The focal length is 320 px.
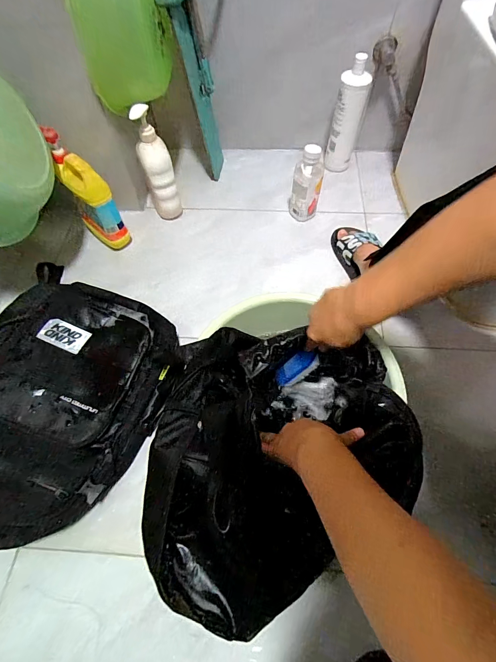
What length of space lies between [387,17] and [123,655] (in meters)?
1.387

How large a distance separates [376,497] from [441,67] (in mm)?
1017

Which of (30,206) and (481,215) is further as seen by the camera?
(30,206)

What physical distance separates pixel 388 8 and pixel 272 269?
2.165 feet

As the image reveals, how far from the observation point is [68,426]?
0.578m

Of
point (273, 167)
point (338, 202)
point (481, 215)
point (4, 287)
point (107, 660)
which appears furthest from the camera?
point (273, 167)

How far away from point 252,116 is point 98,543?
3.897 feet

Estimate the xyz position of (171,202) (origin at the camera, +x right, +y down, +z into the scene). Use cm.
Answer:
(-20.6, -34.7, 86.2)

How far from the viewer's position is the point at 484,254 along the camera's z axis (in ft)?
0.901

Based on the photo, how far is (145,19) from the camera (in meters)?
0.646

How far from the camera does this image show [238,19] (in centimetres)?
77.9

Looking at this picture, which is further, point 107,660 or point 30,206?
point 30,206

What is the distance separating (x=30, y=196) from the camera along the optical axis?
23.64 inches

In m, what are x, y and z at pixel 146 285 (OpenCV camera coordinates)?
(-0.259, -0.116, 0.815)

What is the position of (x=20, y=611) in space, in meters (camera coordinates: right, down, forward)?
(-0.362, 0.444, 0.508)

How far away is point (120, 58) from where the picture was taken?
71.1 centimetres

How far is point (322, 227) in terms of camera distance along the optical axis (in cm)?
89.7

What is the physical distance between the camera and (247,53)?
2.799 ft

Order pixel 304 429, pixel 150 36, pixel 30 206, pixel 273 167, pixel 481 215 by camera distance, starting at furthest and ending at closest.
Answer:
pixel 273 167
pixel 150 36
pixel 30 206
pixel 304 429
pixel 481 215

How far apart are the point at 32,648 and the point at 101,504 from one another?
0.206 metres

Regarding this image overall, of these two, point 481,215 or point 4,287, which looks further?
point 4,287

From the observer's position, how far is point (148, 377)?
0.630 meters

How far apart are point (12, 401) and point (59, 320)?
0.178 m
